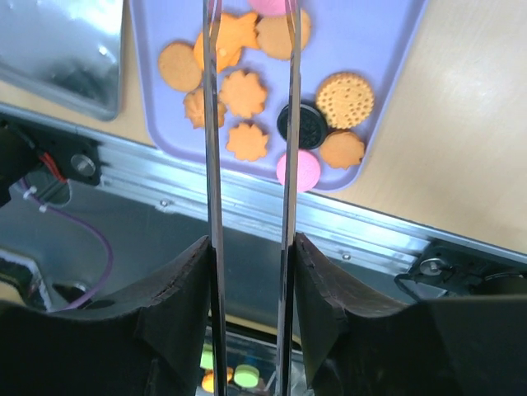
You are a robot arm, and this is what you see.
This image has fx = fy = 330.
Judging by the picture, is the lilac tray seen at <363, 37> right of the gripper or left of it?
Answer:
right
With the gripper held still, toward which side of the image should the pink round seen at <310, 171> be moved to come in line with it?
Answer:
left
Along the image's horizontal axis, which side of the jaws does the black round seen at <314, 125> fall on?
Answer:
right
In the camera image, is the lilac tray seen at <363, 37> up or down from the pink round seen at <310, 171>?
Answer:
up
On the screen, to get to the lilac tray seen at <363, 37>, which vertical direction does the black round seen at <314, 125> need to take?
Answer:
up
Would the fingertips undershoot the level of the lilac tray seen at <363, 37> were the gripper moved 110 mm forward along its axis?
Answer:
yep
